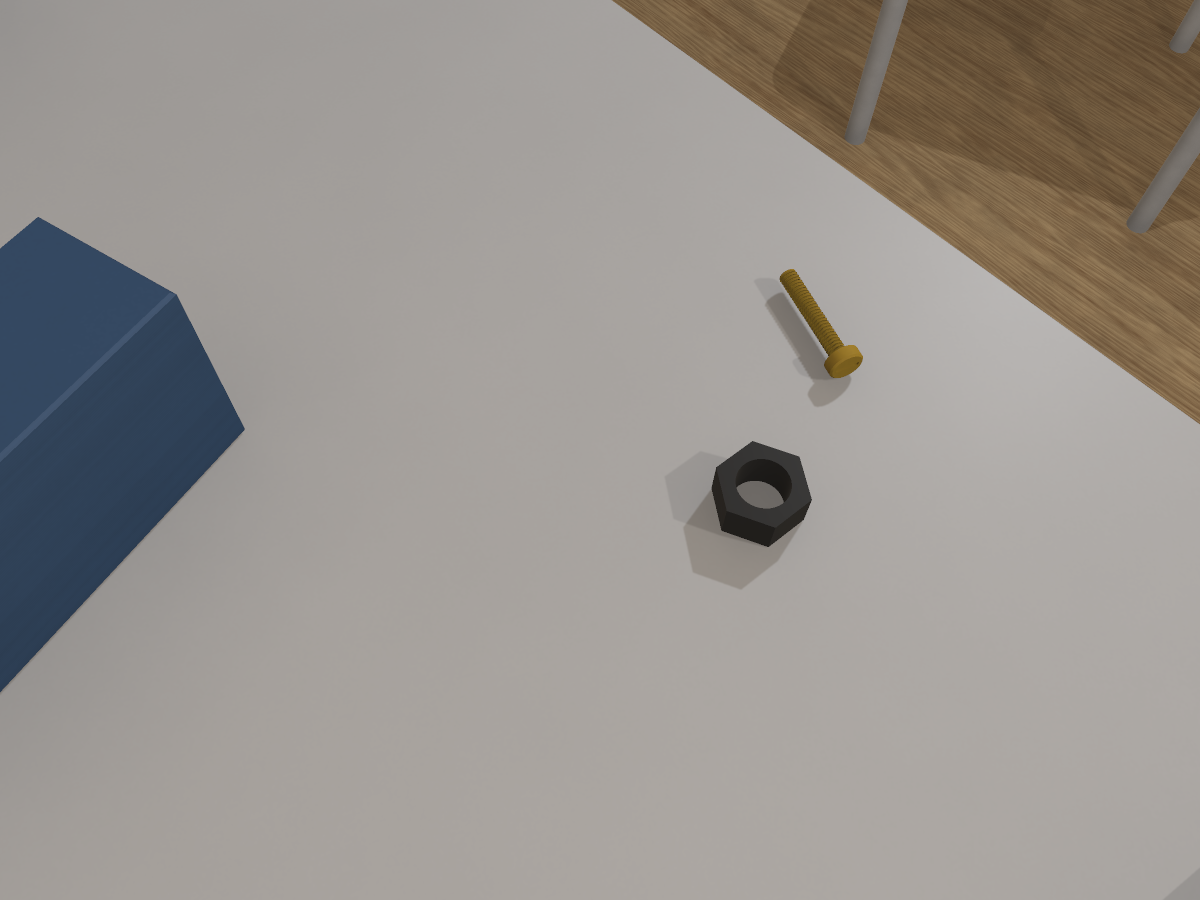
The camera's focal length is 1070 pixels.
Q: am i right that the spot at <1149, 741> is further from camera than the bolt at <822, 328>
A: No
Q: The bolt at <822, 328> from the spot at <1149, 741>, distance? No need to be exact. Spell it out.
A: Ninety-seven millimetres
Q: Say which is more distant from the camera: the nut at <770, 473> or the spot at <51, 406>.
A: The nut at <770, 473>
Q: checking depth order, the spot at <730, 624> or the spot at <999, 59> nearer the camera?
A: The spot at <730, 624>
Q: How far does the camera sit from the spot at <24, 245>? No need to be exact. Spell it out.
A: One hundred seventy-eight millimetres
